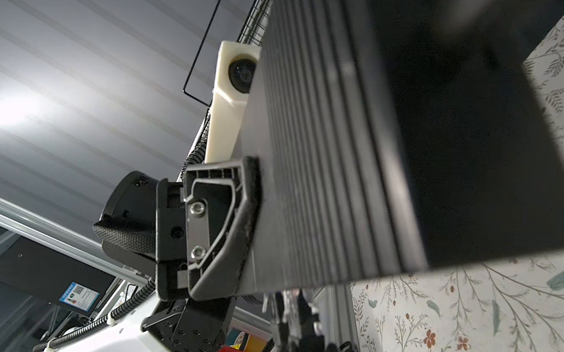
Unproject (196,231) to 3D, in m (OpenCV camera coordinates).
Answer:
(-0.042, 0.027, 0.148)

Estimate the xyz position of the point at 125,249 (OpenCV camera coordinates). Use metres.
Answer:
(-0.124, 0.056, 0.241)

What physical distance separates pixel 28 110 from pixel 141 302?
459mm

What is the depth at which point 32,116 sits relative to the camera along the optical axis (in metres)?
0.572

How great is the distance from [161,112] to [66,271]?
484 mm

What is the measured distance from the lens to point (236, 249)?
112 millimetres

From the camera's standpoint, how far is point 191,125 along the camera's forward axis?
1.793 ft

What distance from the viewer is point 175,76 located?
1.693 feet

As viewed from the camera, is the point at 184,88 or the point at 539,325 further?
the point at 184,88

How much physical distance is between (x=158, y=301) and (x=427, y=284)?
0.336 m

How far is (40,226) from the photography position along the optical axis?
0.661 m

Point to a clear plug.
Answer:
(287, 305)

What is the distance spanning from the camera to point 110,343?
0.964 feet

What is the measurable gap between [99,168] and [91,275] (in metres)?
0.309

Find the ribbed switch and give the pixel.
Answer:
[402, 124]

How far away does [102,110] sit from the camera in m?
0.555

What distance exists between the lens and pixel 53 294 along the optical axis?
725mm

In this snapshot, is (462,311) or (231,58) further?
(462,311)

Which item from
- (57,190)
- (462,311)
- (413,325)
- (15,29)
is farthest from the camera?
(57,190)
